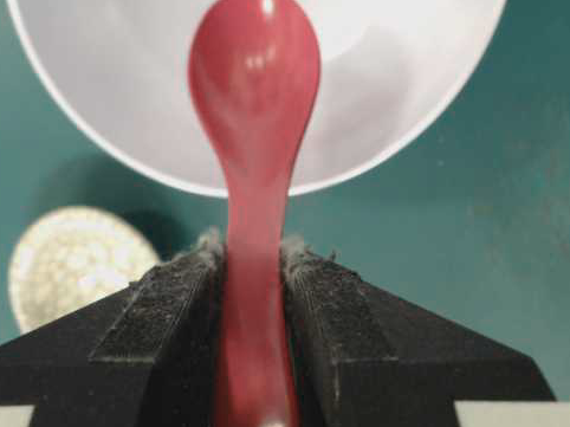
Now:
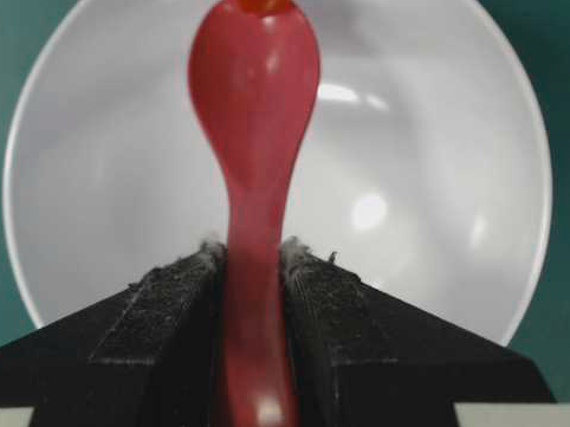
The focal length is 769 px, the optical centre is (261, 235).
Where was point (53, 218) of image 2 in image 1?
out of view
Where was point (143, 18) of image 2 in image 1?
out of view
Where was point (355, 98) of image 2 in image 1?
out of view
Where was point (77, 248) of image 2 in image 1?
[72, 8]
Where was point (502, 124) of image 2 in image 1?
out of view
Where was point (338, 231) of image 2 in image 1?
[320, 7]
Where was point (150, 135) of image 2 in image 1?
out of view
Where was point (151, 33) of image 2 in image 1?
out of view
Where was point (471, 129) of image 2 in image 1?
out of view
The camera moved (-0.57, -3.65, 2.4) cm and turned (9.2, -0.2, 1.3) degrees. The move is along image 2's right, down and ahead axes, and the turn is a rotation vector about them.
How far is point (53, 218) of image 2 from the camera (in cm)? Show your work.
Same point in image 1: out of view, so can't triangulate
Estimated depth ≈ 23.5 cm
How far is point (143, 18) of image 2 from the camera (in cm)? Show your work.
Same point in image 1: out of view, so can't triangulate
Estimated depth ≈ 23.6 cm
